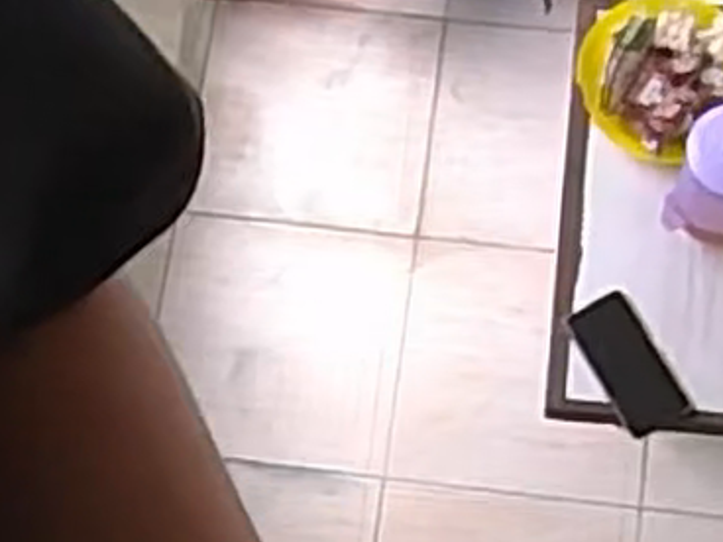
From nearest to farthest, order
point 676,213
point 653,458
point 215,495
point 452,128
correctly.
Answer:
point 215,495
point 676,213
point 653,458
point 452,128

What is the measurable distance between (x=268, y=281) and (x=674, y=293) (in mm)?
906

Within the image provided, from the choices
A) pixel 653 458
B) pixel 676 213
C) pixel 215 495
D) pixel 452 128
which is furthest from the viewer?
pixel 452 128

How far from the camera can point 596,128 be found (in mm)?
1655

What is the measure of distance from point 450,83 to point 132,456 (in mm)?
2069

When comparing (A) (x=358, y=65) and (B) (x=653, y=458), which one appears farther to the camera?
(A) (x=358, y=65)

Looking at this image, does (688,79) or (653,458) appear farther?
(653,458)

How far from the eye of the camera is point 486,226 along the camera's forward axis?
230.7cm

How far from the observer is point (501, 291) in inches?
88.68

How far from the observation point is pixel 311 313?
2.297 m

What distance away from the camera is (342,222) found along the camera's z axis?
2334 millimetres

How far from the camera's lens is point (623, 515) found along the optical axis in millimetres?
2132

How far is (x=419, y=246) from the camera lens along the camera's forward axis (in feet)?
7.541

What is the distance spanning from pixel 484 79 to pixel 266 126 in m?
0.378

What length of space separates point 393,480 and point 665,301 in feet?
2.485

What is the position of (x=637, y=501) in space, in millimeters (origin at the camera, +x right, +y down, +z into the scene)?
(423, 355, 2131)

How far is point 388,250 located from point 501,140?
0.269 m

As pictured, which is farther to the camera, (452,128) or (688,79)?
(452,128)

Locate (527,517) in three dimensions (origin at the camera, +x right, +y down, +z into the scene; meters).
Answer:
(0.255, 0.379, 2.149)

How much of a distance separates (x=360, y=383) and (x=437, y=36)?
619 mm

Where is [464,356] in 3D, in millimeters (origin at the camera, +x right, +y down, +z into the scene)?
(165, 137, 2240)

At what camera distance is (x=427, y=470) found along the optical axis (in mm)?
2189

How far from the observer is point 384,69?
239.1cm
